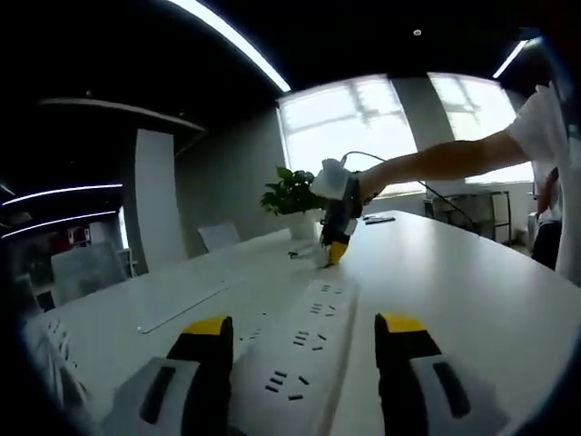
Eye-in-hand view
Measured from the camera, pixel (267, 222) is 2.63 m away.
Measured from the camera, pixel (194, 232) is 3.07 m away.
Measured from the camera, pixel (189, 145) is 2.84 m away.
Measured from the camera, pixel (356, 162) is 2.25 m away.
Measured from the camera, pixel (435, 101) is 1.67 m away.
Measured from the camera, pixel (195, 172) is 2.95 m away.
